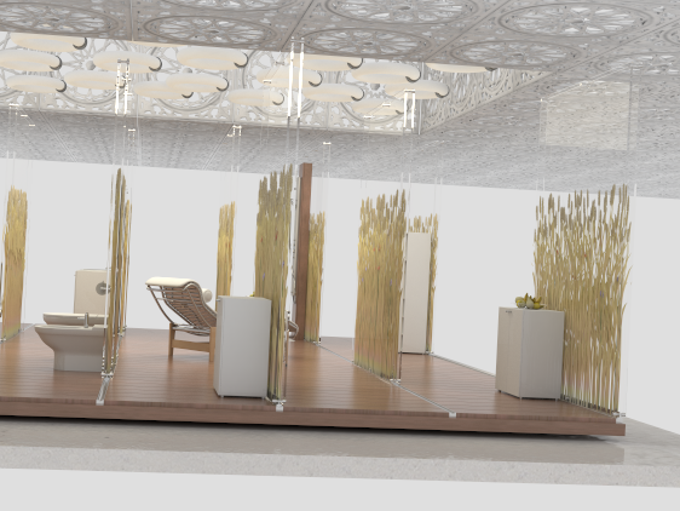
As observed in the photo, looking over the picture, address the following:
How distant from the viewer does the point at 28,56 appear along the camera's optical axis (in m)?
11.1

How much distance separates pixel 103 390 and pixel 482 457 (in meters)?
2.85

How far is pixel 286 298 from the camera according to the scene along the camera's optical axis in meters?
7.65

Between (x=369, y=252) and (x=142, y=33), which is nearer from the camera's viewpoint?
(x=142, y=33)

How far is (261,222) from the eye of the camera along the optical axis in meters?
8.90

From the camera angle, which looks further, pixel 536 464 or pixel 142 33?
pixel 142 33

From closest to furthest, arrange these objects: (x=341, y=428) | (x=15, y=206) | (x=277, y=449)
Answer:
(x=277, y=449), (x=341, y=428), (x=15, y=206)

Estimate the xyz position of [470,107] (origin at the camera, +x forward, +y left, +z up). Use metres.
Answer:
(12.15, -1.45, 1.66)

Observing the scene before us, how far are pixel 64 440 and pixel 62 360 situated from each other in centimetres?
258

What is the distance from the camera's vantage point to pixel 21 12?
796cm

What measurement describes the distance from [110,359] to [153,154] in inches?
394

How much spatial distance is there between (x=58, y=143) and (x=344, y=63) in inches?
311

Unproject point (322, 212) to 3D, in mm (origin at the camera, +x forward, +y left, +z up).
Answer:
(14049, 234, 561)

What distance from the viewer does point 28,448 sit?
6.28 meters

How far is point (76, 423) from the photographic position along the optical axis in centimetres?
727

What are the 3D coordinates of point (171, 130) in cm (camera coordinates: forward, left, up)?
(1478, 234, 174)

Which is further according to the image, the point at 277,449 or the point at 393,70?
the point at 393,70

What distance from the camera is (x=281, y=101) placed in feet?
26.2

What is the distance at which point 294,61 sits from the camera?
7911mm

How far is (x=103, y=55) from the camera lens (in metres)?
10.9

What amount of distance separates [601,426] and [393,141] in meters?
3.31

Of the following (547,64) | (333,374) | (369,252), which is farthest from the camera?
(369,252)

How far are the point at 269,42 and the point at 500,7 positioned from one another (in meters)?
2.20
